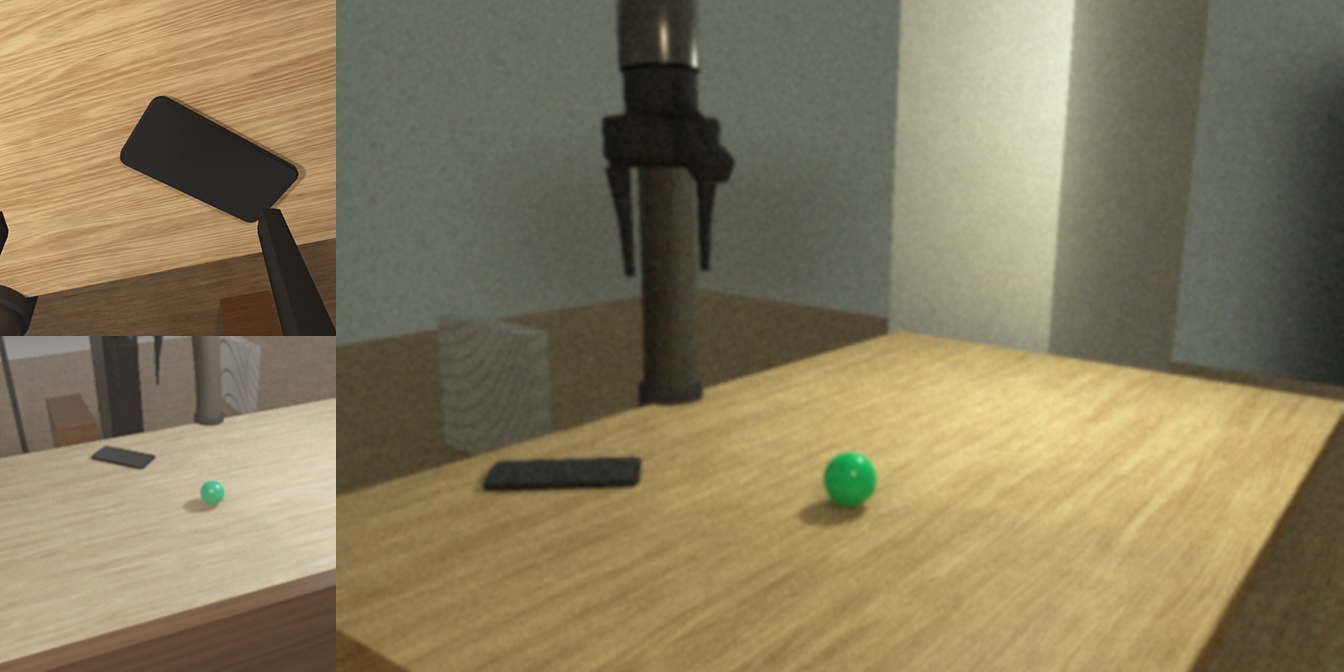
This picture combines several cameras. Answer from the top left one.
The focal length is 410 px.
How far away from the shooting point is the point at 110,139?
0.37 metres

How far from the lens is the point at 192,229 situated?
0.43 metres

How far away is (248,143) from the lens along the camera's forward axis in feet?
1.21

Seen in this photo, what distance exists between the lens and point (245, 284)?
1677 mm

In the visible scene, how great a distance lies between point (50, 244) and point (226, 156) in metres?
0.22

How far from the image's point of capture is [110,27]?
1.045ft

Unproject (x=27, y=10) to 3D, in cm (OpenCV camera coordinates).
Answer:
(-10.7, -11.9, 31.0)

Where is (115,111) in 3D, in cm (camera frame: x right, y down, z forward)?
(-4.6, -4.9, 35.8)

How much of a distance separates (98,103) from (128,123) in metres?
0.03

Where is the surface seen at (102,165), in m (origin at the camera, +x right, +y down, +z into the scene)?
(-0.062, -0.002, 0.389)

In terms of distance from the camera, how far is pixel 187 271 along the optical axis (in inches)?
64.26

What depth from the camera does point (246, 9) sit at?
31.3 cm

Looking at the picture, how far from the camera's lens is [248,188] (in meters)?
0.40

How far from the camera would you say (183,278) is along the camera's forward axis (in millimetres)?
1652
